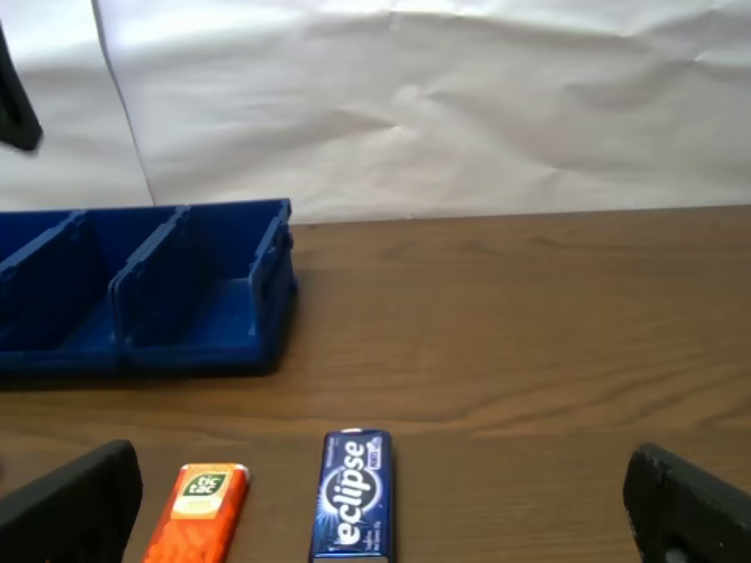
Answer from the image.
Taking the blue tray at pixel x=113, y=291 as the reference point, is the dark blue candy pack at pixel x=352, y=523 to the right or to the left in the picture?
right
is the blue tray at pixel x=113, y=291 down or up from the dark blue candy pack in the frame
up
